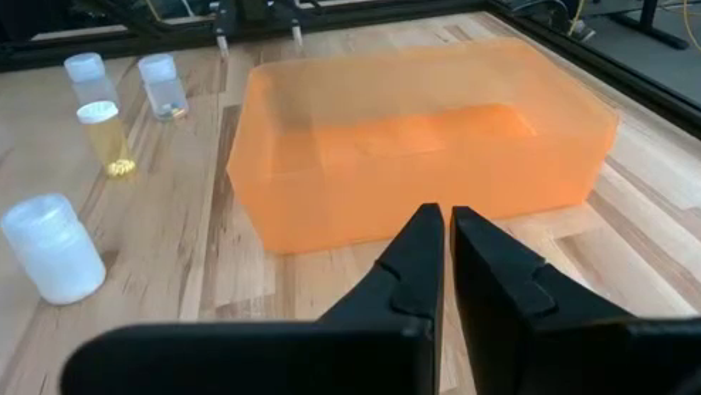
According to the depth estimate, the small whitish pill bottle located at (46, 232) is 25.2 centimetres from the camera.
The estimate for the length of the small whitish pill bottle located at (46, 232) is 6.7 centimetres.
